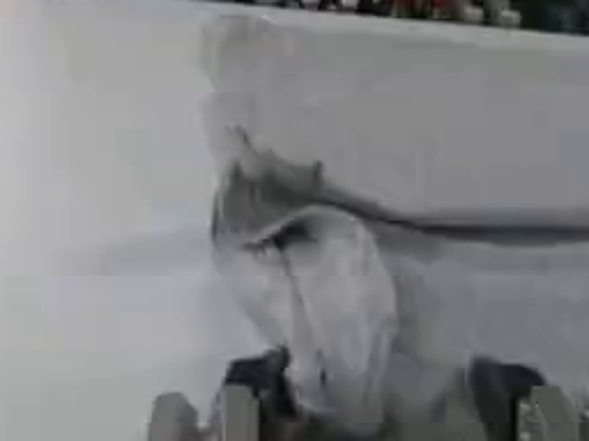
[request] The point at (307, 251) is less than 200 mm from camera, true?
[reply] No.
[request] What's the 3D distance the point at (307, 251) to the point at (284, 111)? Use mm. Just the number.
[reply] 146
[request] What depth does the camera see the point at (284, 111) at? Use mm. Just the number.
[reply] 395
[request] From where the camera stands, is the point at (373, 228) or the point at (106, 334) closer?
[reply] point at (106, 334)
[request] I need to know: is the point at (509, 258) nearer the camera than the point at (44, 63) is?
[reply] Yes.
